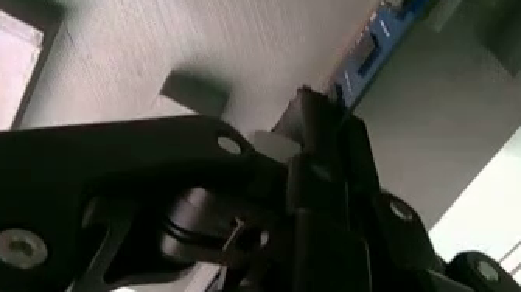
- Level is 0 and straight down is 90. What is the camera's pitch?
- 61°
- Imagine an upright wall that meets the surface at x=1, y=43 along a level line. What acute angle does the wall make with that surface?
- 85°
